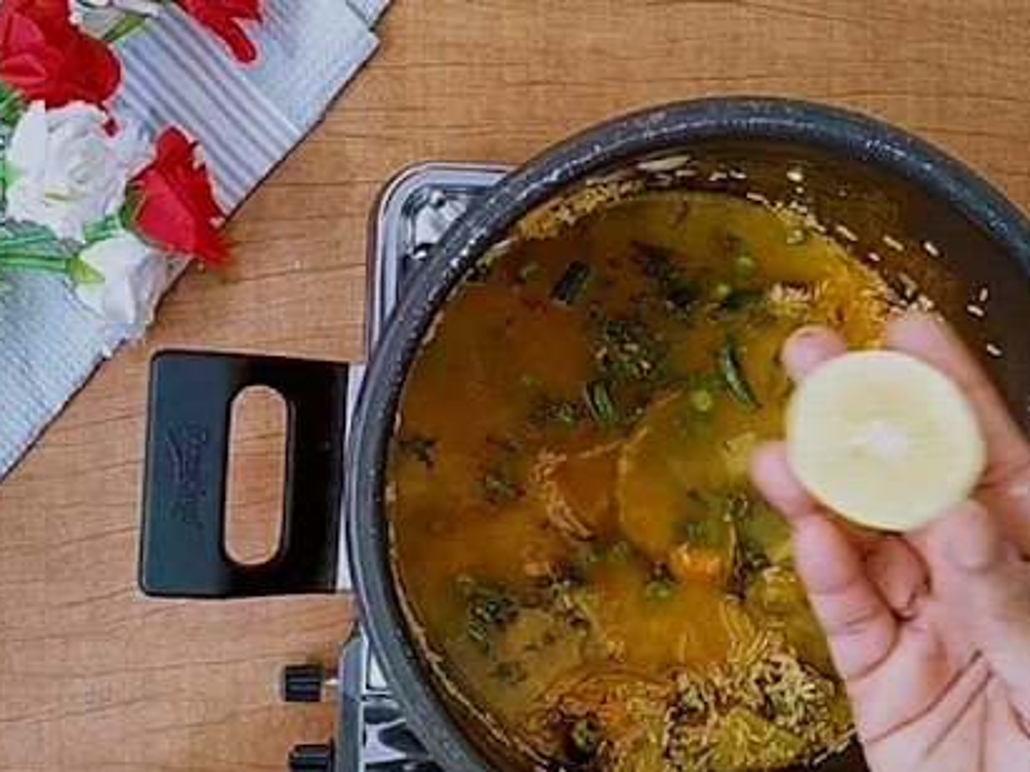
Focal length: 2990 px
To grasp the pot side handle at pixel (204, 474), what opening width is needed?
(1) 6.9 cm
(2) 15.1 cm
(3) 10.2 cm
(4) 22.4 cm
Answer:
(1) 6.9 cm
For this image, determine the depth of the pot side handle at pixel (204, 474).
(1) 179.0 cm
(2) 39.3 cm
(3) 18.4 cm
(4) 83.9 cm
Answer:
(4) 83.9 cm
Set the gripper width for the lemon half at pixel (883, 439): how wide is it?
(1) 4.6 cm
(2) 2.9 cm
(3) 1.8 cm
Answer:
(1) 4.6 cm
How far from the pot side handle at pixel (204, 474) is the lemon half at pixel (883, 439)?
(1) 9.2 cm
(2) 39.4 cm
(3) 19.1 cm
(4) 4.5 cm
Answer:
(3) 19.1 cm
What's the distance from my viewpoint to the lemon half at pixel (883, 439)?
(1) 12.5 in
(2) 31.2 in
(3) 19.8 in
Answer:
(2) 31.2 in
